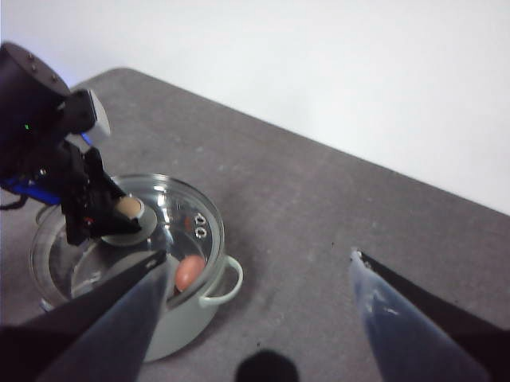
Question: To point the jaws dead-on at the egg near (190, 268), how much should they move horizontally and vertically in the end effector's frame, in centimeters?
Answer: Shift 10.2 centimeters left and 22.1 centimeters down.

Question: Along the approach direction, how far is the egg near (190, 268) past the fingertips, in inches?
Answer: 12.9 inches more.

